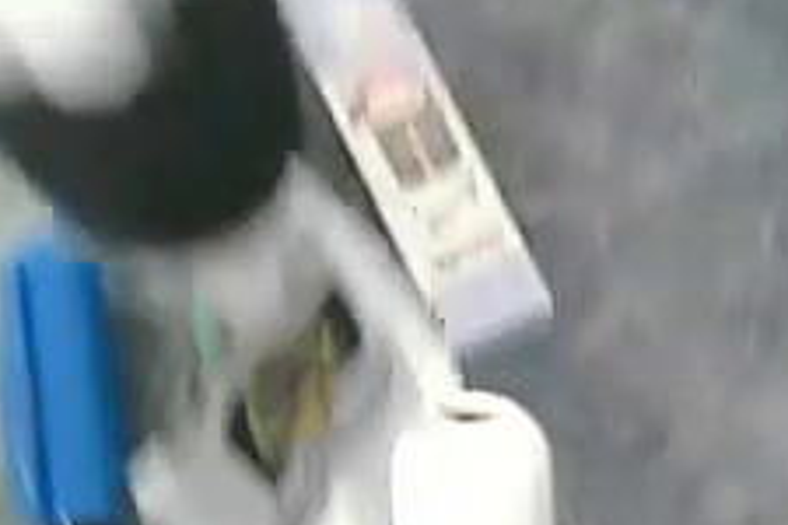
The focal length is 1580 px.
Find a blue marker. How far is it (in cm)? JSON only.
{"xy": [54, 330], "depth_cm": 22.5}
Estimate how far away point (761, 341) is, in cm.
23.6
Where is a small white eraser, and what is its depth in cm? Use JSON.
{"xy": [365, 57], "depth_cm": 23.9}
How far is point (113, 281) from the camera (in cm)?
23.7
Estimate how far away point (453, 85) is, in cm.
24.6
